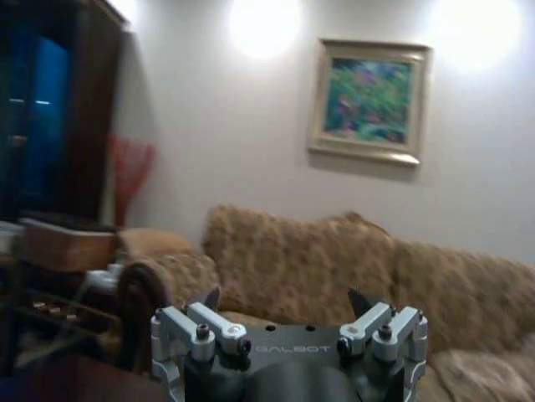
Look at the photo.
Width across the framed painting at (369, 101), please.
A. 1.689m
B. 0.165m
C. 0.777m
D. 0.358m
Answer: C
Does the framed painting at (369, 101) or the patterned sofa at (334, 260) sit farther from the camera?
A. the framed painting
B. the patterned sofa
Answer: A
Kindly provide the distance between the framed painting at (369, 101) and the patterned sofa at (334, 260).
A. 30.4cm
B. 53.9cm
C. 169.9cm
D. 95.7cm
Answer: D
